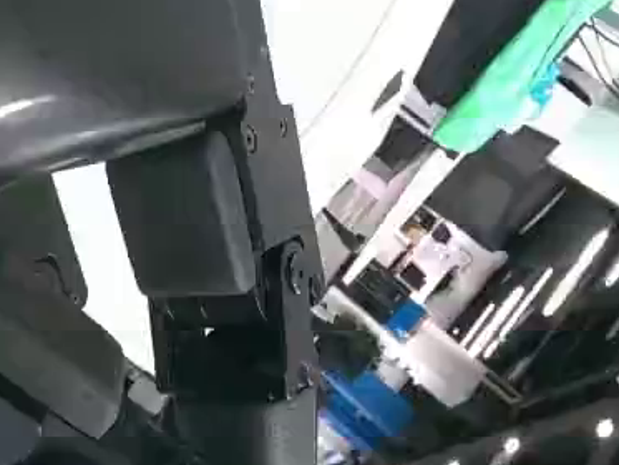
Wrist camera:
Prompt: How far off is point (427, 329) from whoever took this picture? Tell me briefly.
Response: I'd say 640 cm.

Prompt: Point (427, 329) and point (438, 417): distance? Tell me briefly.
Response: It's about 86 cm.

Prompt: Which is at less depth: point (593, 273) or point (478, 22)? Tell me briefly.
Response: Closer: point (478, 22)

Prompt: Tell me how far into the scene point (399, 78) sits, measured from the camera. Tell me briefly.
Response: The camera is 73 cm from point (399, 78).

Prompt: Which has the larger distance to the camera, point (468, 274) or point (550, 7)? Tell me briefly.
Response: Point (468, 274).

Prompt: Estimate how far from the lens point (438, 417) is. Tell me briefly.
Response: The depth is 631 cm.

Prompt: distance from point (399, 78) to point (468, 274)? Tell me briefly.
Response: Close to 583 cm.

